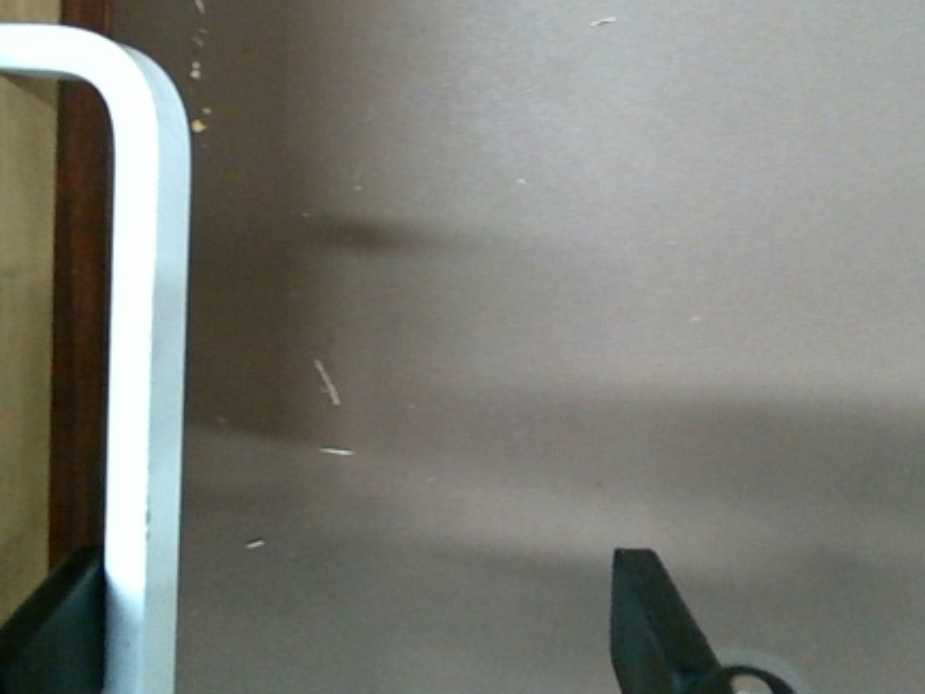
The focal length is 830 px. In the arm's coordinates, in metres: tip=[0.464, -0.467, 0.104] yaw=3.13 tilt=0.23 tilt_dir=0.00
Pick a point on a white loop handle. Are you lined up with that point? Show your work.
White loop handle: at (146, 372)
Where the gripper would land: (470, 413)
Offset right in the image ≈ -0.023 m
Offset up in the image ≈ 0.048 m
Image right, in the arm's axes = (cos(yaw), sin(yaw)) = (cos(3.13), sin(3.13)) = (-1.000, 0.012)
Image up, in the arm's axes = (-sin(yaw), cos(yaw)) = (-0.012, -1.000)
Move = offset right × image right + offset up × image up = -0.023 × (-1.000, 0.012) + 0.048 × (-0.012, -1.000) = (0.022, -0.048) m
New position = tip + move = (0.464, -0.467) + (0.022, -0.048) = (0.486, -0.515) m
Distance to move = √(0.022² + (-0.048)²) = 0.053 m
Lined up (within 0.02 m)? 0.053 ≥ 0.02, so no
